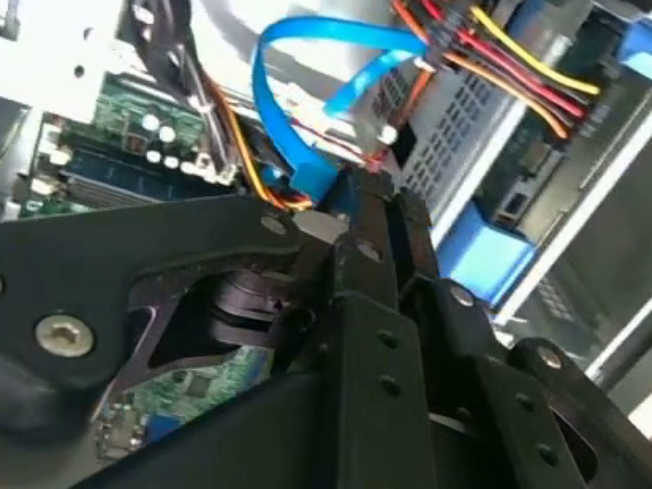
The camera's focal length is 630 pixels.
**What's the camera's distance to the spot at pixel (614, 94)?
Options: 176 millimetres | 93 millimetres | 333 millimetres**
176 millimetres

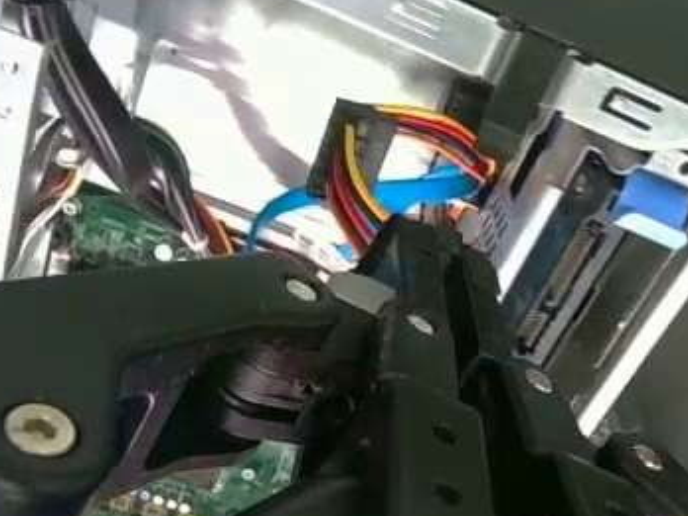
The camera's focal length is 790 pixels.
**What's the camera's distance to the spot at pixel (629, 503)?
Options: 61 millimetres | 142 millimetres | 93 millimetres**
93 millimetres

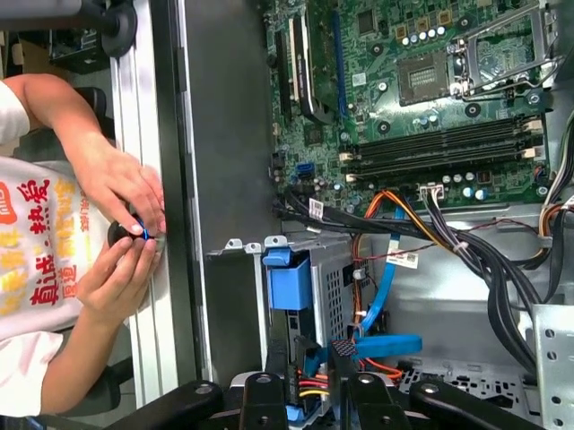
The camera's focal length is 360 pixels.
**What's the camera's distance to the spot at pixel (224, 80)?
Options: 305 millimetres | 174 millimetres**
305 millimetres

